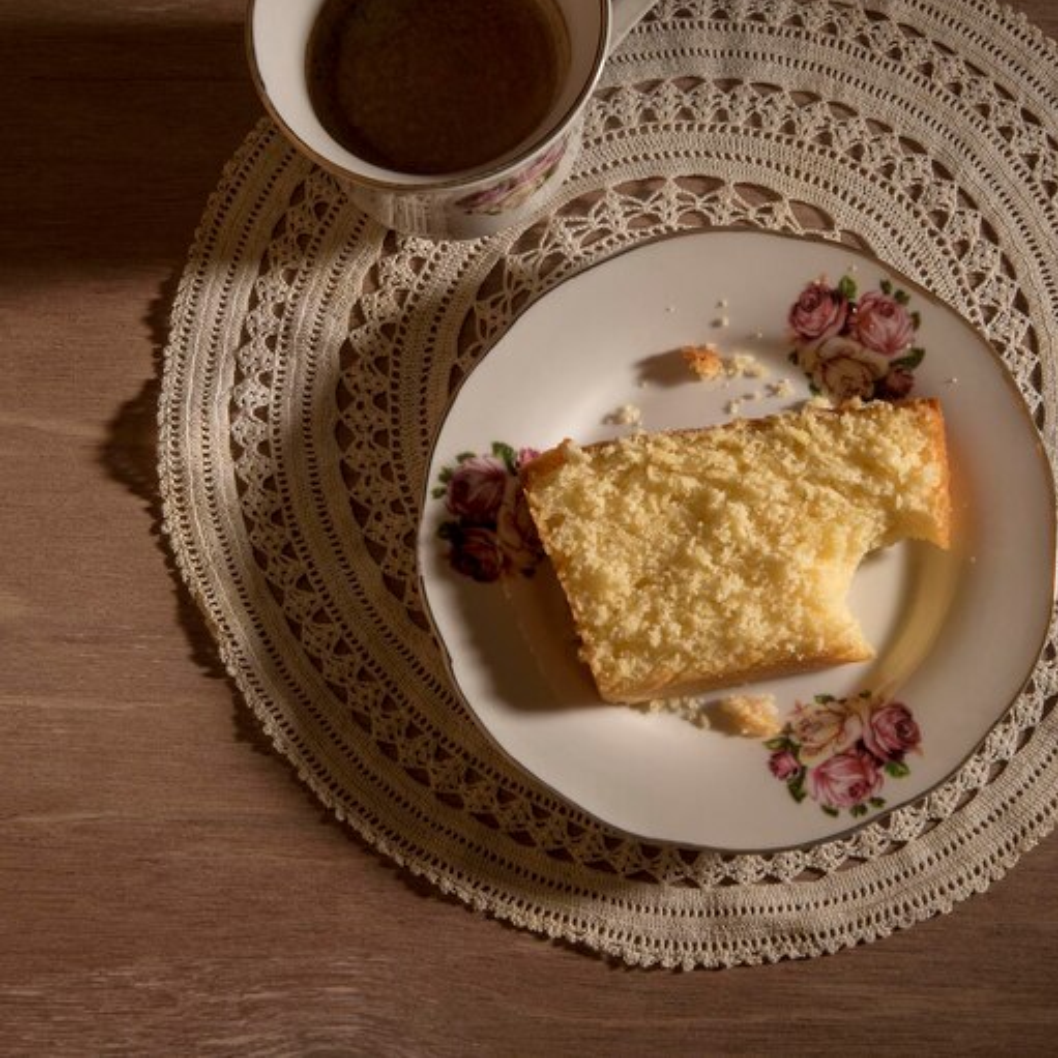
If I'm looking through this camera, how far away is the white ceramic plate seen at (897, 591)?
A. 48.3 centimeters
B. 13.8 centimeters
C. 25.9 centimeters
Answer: A.
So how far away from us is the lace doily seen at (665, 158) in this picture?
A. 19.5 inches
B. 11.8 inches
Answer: A.
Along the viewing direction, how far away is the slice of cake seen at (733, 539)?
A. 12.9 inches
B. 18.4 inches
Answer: B.
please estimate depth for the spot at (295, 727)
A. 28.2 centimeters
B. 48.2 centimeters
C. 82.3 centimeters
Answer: B.
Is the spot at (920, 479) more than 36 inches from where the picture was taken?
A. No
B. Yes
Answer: A.
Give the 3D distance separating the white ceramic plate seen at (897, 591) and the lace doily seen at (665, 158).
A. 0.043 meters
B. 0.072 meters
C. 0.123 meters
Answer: C.
